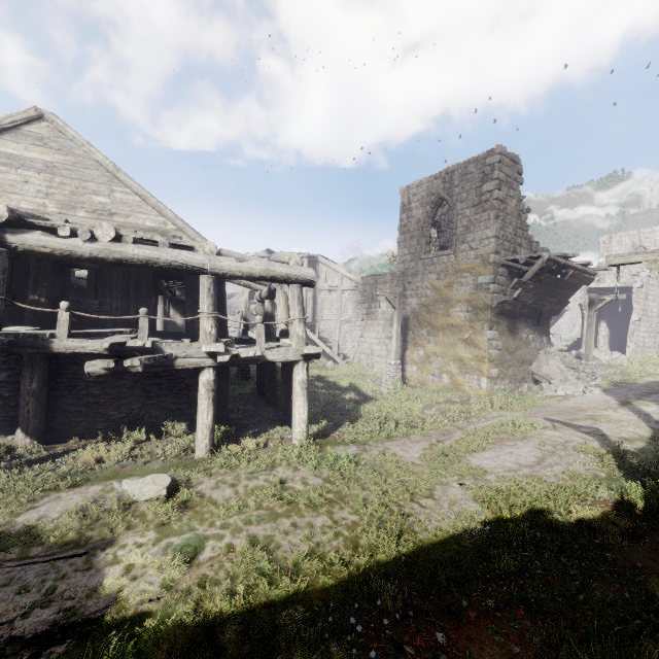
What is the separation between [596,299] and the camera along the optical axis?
1733cm

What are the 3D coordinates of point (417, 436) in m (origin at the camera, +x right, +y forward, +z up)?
(2.54, 9.51, -3.08)

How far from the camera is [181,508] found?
556 cm

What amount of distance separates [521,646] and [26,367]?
10952 millimetres

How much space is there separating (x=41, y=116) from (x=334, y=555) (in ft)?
42.1

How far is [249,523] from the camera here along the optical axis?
5199 millimetres

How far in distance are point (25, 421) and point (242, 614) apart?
8.03 meters

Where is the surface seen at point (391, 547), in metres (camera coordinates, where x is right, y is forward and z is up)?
(0.89, 4.71, -3.11)

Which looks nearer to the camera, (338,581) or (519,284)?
(338,581)

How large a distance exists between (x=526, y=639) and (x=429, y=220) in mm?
17332

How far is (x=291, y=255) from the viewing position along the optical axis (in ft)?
31.2

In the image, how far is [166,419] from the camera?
9.77 m

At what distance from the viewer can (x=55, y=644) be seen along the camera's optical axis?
317cm

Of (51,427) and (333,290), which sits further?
(333,290)

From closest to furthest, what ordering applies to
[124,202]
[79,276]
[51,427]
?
[51,427]
[124,202]
[79,276]

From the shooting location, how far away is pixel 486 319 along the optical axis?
14758 millimetres

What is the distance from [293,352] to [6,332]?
19.7 feet

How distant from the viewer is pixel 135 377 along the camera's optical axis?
9.53m

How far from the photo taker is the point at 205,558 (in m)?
4.37

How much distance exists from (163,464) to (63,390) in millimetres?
3800

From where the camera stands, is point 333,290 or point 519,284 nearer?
point 519,284

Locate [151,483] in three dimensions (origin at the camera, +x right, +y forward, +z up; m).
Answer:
(-3.14, 5.82, -2.72)

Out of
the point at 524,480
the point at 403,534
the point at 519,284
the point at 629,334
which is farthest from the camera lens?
the point at 629,334
